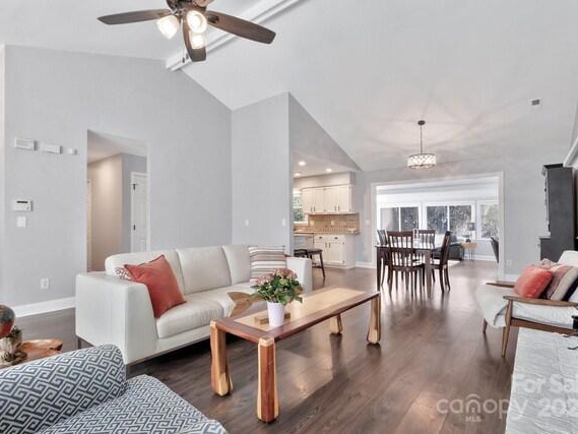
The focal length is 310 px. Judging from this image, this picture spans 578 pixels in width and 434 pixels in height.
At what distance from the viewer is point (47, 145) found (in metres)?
3.91

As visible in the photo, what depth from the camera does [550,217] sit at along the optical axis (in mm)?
4418

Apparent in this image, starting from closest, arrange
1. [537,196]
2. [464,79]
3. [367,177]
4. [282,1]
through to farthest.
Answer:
[282,1]
[464,79]
[537,196]
[367,177]

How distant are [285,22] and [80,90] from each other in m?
2.85

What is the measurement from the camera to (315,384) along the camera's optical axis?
6.85 feet

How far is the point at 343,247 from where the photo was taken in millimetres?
7290

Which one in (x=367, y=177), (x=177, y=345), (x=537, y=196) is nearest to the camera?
(x=177, y=345)

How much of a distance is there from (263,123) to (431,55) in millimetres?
2775

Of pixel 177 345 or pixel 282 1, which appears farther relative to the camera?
pixel 282 1

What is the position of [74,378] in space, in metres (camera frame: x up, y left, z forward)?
(-0.56, 0.74, 1.09)

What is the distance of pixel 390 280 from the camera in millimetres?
4945

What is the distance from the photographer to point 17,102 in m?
3.72

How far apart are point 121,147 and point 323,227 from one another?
5080 mm

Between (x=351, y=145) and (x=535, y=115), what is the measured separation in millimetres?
3016

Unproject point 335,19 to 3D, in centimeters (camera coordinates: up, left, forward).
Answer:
(238, -57, 380)

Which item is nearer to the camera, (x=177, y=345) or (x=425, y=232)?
(x=177, y=345)

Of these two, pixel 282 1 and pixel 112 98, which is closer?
pixel 282 1

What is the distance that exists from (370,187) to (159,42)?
5.09 metres

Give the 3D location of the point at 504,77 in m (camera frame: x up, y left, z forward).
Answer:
(1.85, -2.86, 4.16)

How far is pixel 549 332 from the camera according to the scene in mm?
2394

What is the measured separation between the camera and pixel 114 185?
590 centimetres

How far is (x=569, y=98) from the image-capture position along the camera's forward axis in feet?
14.0

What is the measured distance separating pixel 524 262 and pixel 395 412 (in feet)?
17.2
